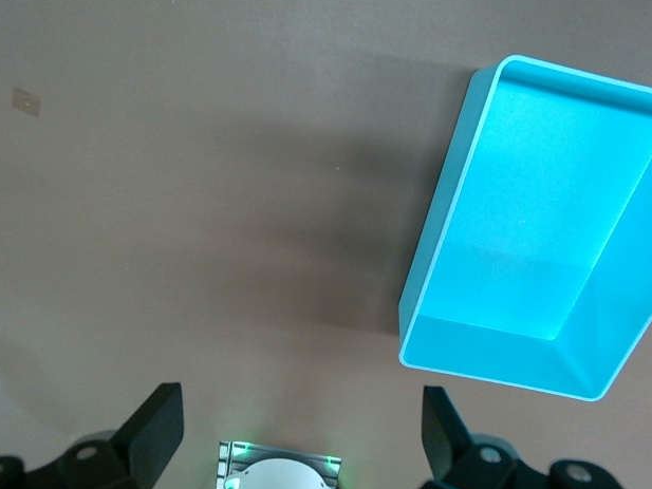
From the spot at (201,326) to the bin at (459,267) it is 35.1 cm.
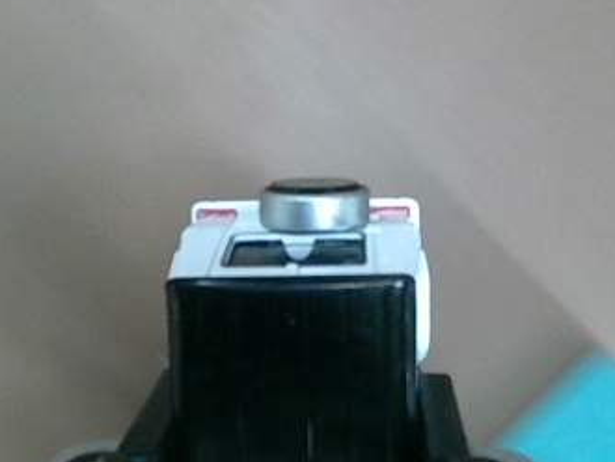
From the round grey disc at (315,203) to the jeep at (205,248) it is 2.1 cm.
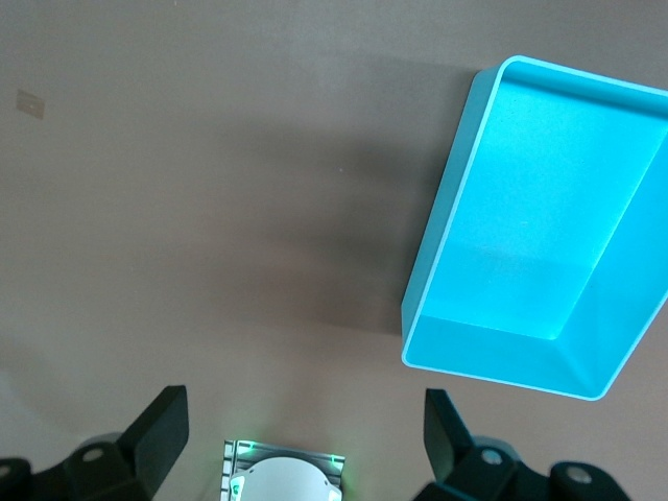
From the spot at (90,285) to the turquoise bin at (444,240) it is 46.1 cm.
